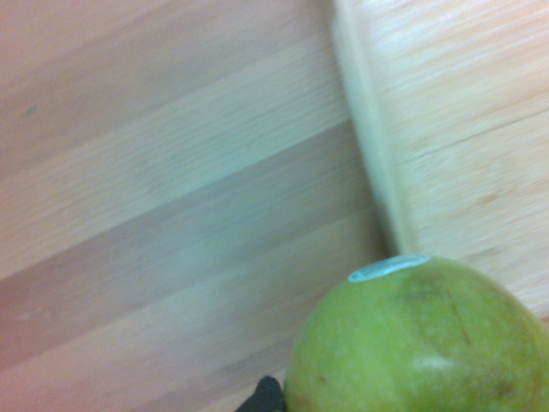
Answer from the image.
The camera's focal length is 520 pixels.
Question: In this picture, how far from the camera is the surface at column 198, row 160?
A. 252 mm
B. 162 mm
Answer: A. 252 mm

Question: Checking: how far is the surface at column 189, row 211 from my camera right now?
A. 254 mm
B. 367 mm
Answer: A. 254 mm

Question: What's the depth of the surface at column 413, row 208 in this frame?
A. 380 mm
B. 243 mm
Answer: B. 243 mm

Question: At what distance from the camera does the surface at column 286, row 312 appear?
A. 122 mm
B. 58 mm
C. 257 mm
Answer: C. 257 mm

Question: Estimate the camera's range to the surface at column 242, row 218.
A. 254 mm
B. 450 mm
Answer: A. 254 mm

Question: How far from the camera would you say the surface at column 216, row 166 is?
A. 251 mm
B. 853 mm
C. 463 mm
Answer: A. 251 mm

